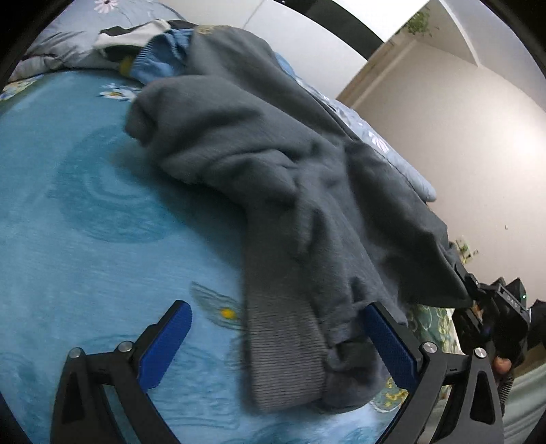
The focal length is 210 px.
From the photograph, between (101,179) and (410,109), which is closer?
(101,179)

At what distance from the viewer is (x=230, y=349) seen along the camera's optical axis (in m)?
0.115

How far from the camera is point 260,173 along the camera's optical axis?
132 millimetres

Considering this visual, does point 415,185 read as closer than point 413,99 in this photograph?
Yes

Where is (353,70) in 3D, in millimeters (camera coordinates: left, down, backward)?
(-693, -1526, -1344)

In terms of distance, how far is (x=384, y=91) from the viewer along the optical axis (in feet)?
7.593

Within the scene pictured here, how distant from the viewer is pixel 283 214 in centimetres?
14.3

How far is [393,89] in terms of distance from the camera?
2.164 m

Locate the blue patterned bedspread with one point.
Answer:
(85, 239)

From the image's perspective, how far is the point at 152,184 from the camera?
147 millimetres

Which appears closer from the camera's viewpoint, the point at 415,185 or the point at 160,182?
the point at 160,182

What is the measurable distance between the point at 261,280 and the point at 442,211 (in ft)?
7.480

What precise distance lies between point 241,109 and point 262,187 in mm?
63

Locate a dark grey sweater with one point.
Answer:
[273, 164]

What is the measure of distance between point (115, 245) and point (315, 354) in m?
0.142

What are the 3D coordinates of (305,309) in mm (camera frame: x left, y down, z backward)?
(-18, 43, -123)

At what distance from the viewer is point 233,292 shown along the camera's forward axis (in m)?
0.140

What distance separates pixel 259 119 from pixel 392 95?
3.350 metres

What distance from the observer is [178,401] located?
78 mm
